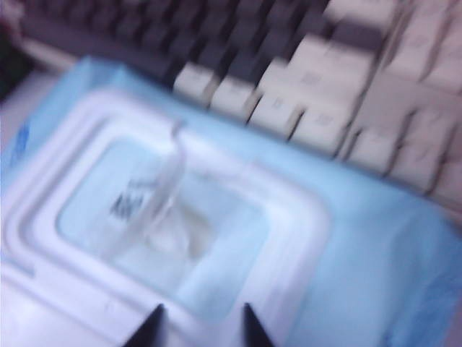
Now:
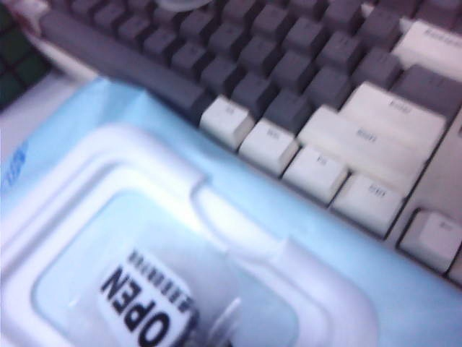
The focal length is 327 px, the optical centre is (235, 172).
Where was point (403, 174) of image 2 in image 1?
[345, 104]
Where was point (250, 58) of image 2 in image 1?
[209, 29]
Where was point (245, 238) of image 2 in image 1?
[220, 166]
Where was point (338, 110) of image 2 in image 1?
[288, 59]
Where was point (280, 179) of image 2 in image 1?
[247, 123]
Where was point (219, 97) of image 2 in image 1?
[188, 63]
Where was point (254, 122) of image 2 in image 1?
[220, 80]
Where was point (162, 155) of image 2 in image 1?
[145, 111]
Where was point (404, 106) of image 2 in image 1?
[341, 50]
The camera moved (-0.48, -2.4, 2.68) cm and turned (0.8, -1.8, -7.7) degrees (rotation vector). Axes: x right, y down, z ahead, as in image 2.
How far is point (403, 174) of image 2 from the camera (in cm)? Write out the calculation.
Same point in image 1: (345, 104)
Lens distortion: small
Without the rotation = (345, 104) rotated by (-0.8, 1.8, 7.7) degrees = (364, 124)
Shift in y = 124 − 174 = -50 px
Pixels from centre = 124 − 172 = -48 px
Depth = (focal length × move down − pixels from centre × move ahead) ÷ shift = (327 × (-2.4) − (-48) × 2.68) ÷ (-50) = (-784.8 − (-128.64)) ÷ (-50) = -656.16 ÷ (-50) = 13.1 cm
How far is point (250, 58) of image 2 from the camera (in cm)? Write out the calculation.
Same point in image 1: (209, 29)
Lens distortion: small
Without the rotation = (209, 29) rotated by (-0.8, 1.8, 7.7) degrees = (238, 33)
Shift in y = 33 − 58 = -25 px
Pixels from centre = 33 − 172 = -139 px
Depth = (focal length × move down − pixels from centre × move ahead) ÷ shift = (327 × (-2.4) − (-139) × 2.68) ÷ (-25) = (-784.8 − (-372.52)) ÷ (-25) = -412.28 ÷ (-25) = 16.5 cm
